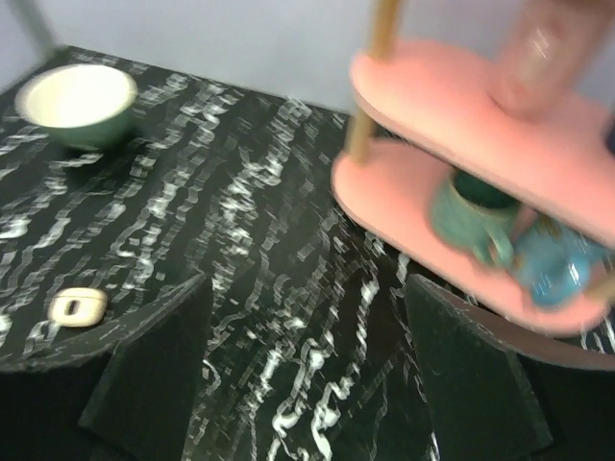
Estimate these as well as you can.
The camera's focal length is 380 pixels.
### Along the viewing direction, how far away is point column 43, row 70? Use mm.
The camera is 718 millimetres from point column 43, row 70.

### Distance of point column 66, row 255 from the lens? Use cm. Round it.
I'd say 49 centimetres.

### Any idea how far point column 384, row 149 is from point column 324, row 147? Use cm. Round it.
10 centimetres

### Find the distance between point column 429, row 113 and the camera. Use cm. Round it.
I'd say 39 centimetres.

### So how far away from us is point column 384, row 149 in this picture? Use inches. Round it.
23 inches, roughly.

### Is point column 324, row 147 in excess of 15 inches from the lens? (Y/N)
Y

